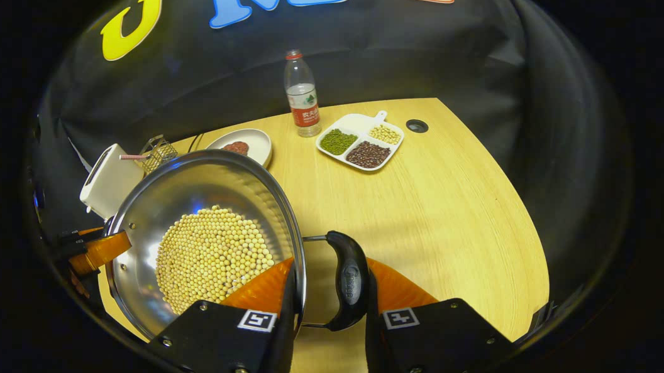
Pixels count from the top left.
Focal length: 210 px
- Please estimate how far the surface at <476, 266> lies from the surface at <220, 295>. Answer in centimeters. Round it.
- roughly 34 centimeters
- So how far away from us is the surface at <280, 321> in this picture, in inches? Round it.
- I'd estimate 3 inches.
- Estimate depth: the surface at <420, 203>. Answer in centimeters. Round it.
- I'd say 31 centimeters.
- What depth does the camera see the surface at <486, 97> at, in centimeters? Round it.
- I'd estimate 44 centimeters.
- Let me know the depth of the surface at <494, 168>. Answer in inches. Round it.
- The surface at <494, 168> sits about 13 inches away.
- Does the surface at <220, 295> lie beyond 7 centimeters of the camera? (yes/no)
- Yes
